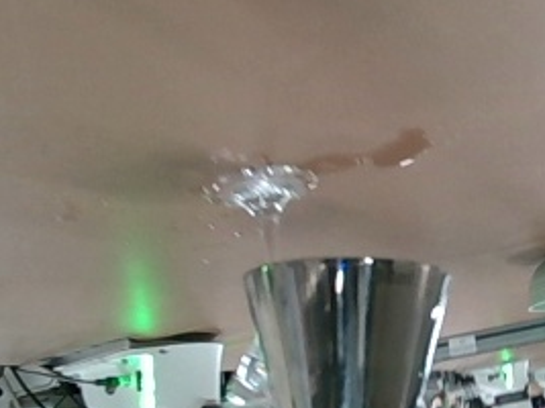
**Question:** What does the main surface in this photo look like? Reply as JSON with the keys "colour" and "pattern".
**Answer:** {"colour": "brownish beige", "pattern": "plain"}

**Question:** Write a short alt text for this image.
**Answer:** Shiny metal and sparkling clear objects by a plain surface

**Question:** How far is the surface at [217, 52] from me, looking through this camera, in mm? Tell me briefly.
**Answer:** Approximately 335 mm.

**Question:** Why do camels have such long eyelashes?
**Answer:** Their long eyelashes help keep blowing sand out of their eyes.

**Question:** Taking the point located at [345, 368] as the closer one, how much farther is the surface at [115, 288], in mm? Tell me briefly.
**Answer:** Estimated 598 mm.

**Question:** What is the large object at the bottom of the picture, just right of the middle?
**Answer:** A shiny tapered metal cup

